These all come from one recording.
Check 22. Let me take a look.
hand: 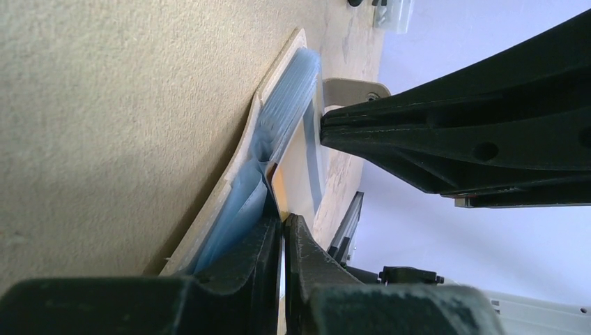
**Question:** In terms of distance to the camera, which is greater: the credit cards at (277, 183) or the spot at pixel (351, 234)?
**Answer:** The spot at pixel (351, 234).

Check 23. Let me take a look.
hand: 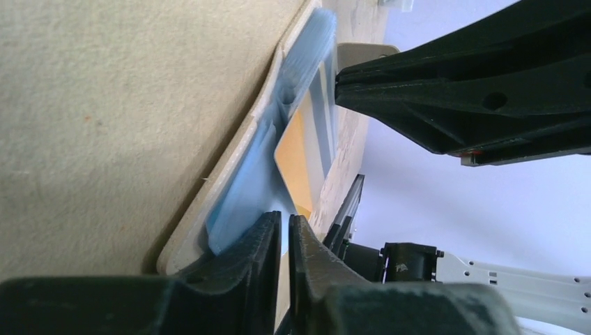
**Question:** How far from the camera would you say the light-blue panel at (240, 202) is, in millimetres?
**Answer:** ~113mm.

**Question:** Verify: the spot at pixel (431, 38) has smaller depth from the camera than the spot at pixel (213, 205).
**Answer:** No.

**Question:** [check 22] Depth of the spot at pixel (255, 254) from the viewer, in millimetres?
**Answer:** ~90mm.

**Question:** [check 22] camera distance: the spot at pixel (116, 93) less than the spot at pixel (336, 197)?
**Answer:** Yes.

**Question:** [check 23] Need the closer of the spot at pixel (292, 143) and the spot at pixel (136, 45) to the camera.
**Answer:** The spot at pixel (136, 45).

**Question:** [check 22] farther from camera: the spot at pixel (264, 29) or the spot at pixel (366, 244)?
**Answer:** The spot at pixel (366, 244).

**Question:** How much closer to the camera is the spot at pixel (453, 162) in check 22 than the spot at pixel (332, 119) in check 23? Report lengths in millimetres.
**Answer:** 36mm.

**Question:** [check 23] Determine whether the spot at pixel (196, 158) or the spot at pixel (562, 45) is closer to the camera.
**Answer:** The spot at pixel (196, 158).

